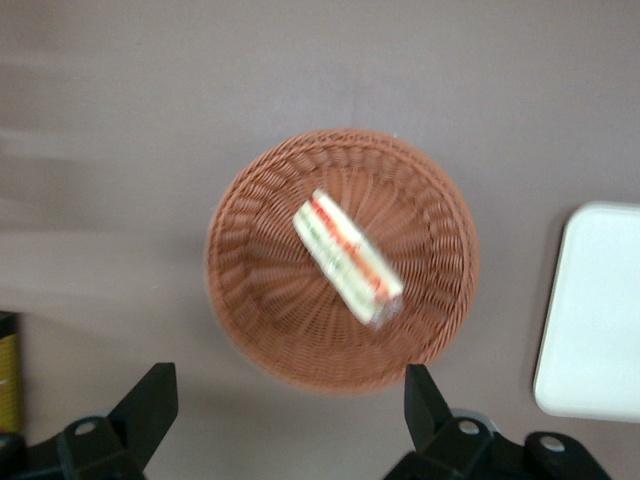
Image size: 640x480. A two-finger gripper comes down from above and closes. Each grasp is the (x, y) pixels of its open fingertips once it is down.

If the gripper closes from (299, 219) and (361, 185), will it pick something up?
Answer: No

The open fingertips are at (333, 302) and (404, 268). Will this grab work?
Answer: Yes

